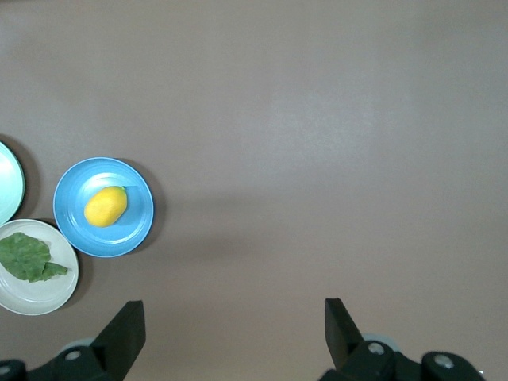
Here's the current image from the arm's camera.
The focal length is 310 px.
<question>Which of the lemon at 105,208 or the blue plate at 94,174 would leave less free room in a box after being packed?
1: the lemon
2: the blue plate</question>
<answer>2</answer>
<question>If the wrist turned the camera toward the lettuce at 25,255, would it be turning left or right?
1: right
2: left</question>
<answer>2</answer>
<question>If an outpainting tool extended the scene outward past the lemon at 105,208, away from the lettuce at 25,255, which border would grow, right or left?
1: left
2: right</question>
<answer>2</answer>
